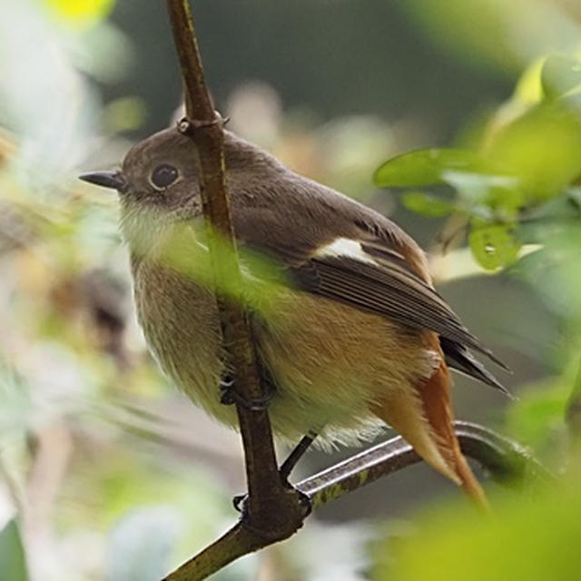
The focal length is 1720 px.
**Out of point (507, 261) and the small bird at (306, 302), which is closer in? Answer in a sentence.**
Comparing how far point (507, 261) and the small bird at (306, 302) are from the camera, the nearer is point (507, 261).

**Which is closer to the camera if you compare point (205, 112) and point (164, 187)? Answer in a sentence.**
Point (205, 112) and point (164, 187) differ in depth, and the closer of them is point (205, 112).

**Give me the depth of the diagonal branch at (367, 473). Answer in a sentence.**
From where the picture was taken, the diagonal branch at (367, 473) is about 39 centimeters away.

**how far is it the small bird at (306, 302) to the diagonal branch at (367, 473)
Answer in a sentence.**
The distance from the small bird at (306, 302) to the diagonal branch at (367, 473) is 6 centimeters.

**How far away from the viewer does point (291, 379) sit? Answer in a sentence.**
Point (291, 379) has a depth from the camera of 43 centimeters.

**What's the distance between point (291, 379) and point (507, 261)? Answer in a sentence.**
Going straight from point (291, 379) to point (507, 261) covers 8 centimeters.

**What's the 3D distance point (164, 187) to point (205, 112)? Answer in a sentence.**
distance from point (164, 187) to point (205, 112) is roughly 20 centimeters

